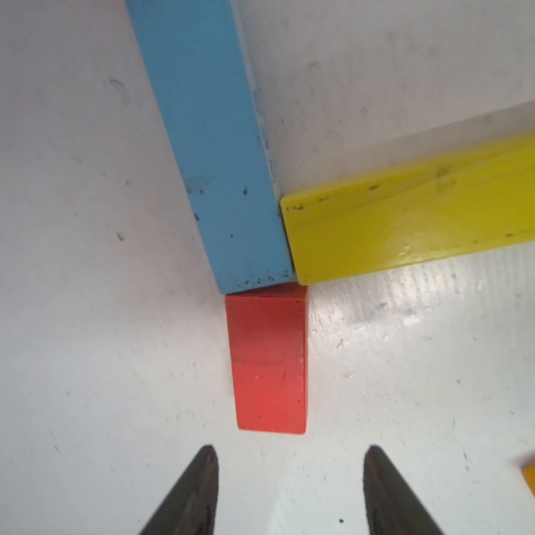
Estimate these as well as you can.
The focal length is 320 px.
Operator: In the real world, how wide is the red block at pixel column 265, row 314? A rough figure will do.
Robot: The span of the red block at pixel column 265, row 314 from edge to edge is 1 in.
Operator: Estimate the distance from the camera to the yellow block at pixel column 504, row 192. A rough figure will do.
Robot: Relative to the camera, the yellow block at pixel column 504, row 192 sits at a depth of 4 in.
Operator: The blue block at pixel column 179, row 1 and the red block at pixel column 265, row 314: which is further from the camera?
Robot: Comparing how far the blue block at pixel column 179, row 1 and the red block at pixel column 265, row 314 are from the camera, the farther is the red block.
